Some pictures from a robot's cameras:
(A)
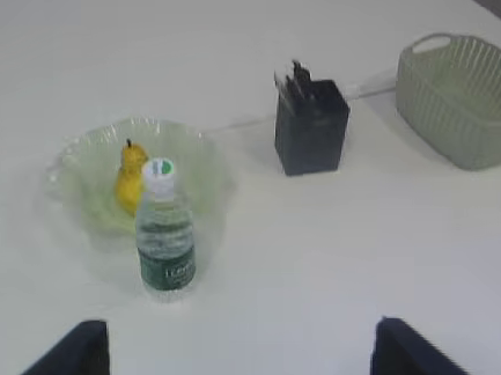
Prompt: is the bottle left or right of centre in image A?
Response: left

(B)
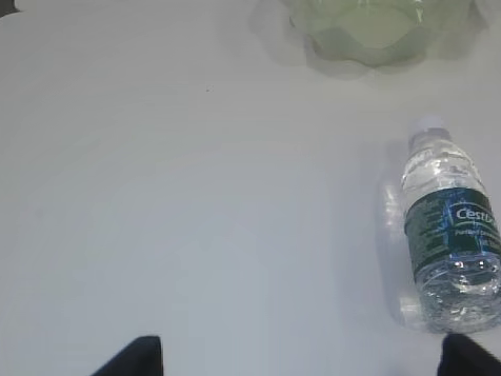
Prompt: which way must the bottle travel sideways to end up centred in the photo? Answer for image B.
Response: left

